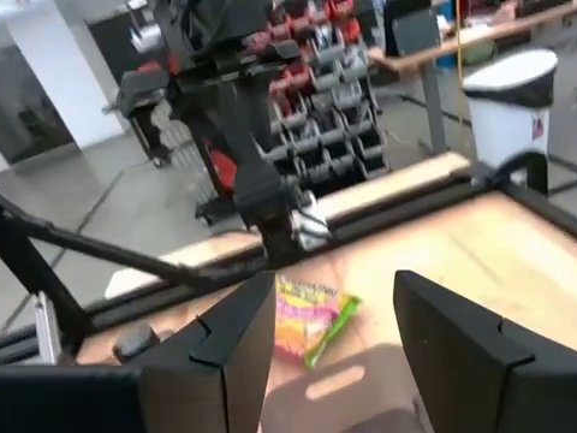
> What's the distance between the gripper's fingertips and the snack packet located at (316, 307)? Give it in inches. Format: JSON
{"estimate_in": 15.2}
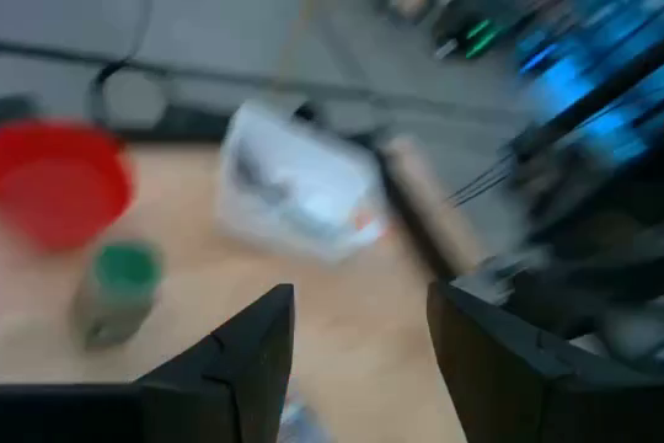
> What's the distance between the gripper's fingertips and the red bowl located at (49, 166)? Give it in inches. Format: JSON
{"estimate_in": 15.0}
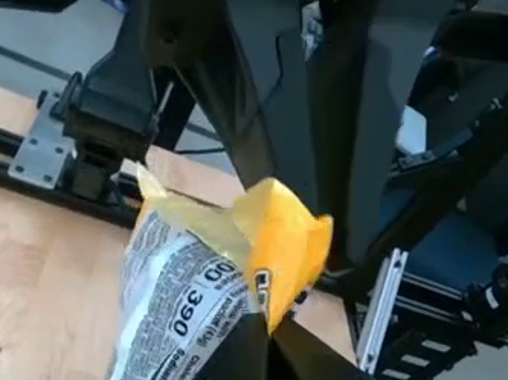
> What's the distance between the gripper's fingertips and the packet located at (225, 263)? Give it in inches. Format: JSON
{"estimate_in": 0.7}
